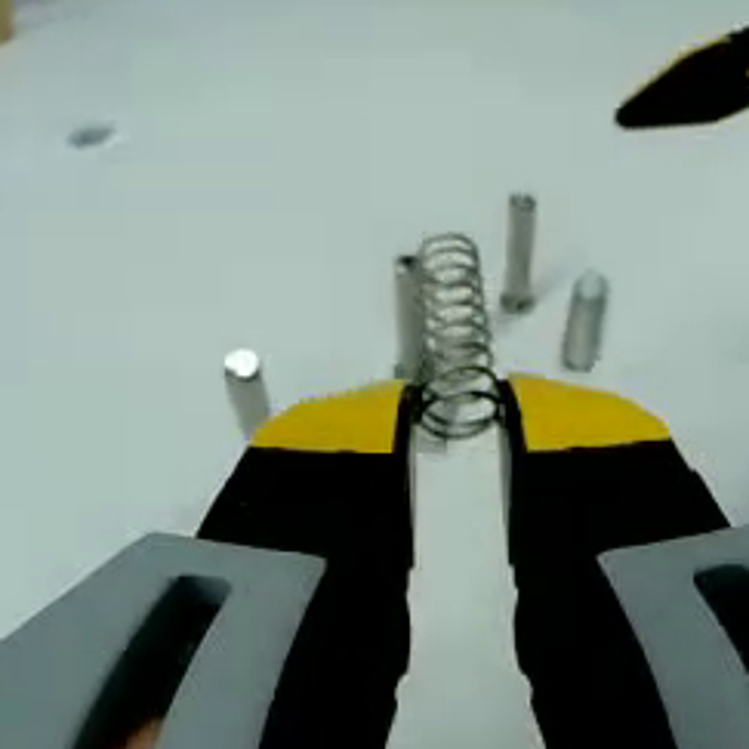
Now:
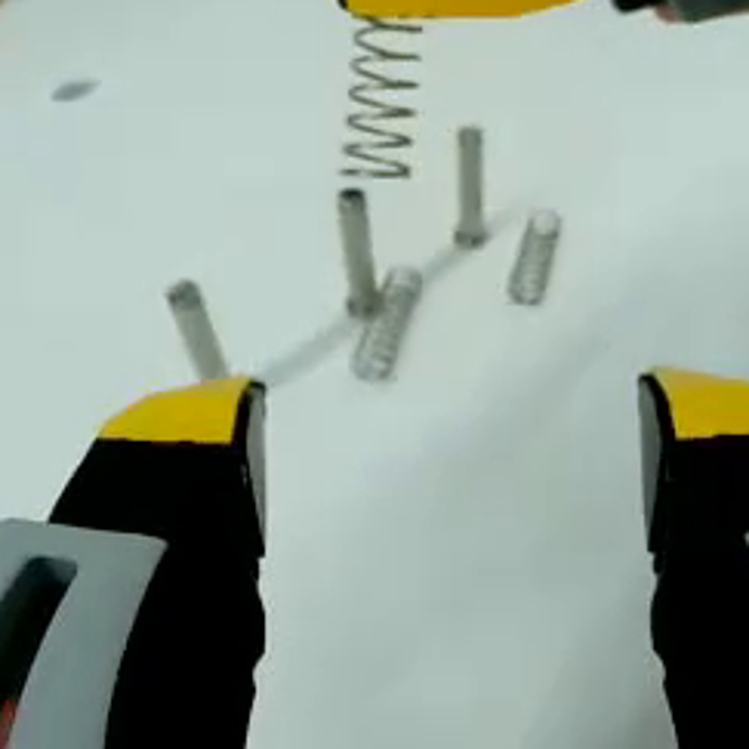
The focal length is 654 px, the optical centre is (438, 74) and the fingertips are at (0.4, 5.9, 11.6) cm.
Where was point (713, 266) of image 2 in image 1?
out of view
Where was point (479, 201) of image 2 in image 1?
[527, 267]
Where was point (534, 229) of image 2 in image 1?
[581, 294]
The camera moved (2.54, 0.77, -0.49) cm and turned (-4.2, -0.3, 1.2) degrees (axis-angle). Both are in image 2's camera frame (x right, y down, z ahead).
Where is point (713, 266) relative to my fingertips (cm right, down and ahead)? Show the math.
Same point in image 1: out of view, so can't triangulate
Depth: about 27.0 cm
Right of the camera: about 12.5 cm
Down from the camera: about 8.8 cm
From the fingertips = (right, down, depth) - fingertips = (12.5, 8.8, 27.0) - (0.4, 5.9, 11.6) = (12.1, 2.9, 15.4) cm
Between the fingers? no
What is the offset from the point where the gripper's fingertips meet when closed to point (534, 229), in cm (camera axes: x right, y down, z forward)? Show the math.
Same point in image 1: (581, 294)
Lens distortion: too large to triangulate
Depth: about 29.1 cm
Right of the camera: about 4.4 cm
Down from the camera: about 7.1 cm
From the fingertips = (right, down, depth) - fingertips = (4.4, 7.1, 29.1) - (0.4, 5.9, 11.6) = (4.0, 1.2, 17.5) cm
Between the fingers? no
